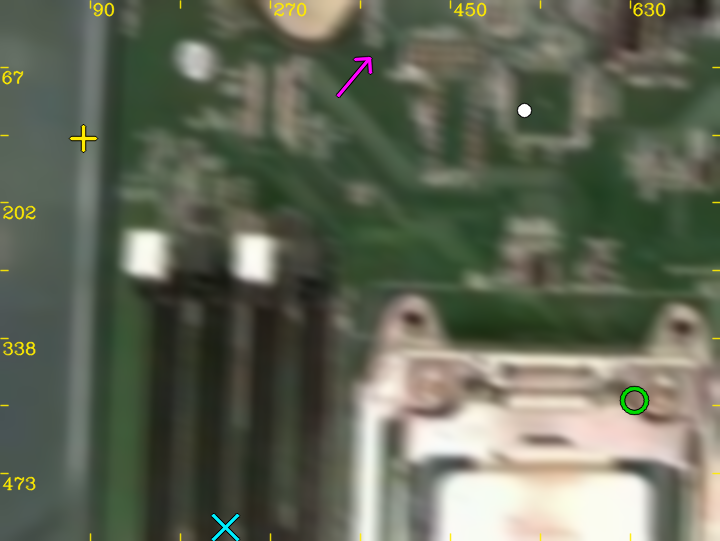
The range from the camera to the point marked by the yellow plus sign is 8 in.
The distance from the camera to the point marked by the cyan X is 8 in.
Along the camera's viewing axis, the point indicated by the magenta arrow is 8 in out.
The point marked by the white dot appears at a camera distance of 8 in.
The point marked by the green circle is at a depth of 8 in.
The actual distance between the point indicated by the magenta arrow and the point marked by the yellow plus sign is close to 2 in.
